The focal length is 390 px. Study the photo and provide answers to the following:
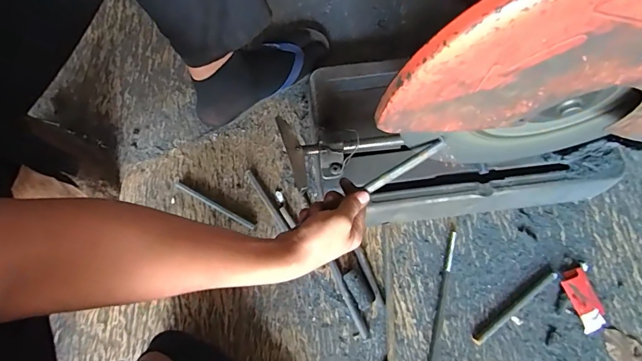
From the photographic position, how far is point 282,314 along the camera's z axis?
22.74 inches

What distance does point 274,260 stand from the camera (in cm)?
36.9

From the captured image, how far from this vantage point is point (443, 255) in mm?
602

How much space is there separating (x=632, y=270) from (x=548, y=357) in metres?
0.191

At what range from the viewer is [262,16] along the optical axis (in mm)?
542

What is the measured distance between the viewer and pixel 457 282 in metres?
0.588

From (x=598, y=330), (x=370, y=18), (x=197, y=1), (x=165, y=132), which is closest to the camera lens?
(x=197, y=1)

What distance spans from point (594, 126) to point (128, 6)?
82.5cm

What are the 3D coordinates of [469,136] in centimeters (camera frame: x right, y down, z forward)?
(17.0, -5.1, 44.6)

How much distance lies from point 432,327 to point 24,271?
19.73 inches

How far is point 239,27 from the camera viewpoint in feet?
1.713

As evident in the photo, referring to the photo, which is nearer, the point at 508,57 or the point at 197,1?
the point at 508,57

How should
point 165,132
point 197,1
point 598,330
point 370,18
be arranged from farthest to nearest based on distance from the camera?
point 370,18, point 165,132, point 598,330, point 197,1

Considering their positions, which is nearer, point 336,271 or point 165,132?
point 336,271

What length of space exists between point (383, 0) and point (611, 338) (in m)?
0.685

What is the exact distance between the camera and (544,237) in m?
0.608

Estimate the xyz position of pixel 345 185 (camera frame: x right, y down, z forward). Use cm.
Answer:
(2.9, 0.6, 46.1)

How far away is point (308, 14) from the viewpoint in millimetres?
763

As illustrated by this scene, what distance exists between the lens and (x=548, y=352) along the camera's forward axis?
0.553 meters

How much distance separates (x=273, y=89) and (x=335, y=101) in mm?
113

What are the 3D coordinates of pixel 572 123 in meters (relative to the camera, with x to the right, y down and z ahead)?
(0.283, -0.064, 0.437)

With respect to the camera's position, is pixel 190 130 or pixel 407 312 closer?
pixel 407 312

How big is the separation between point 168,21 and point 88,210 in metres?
0.285
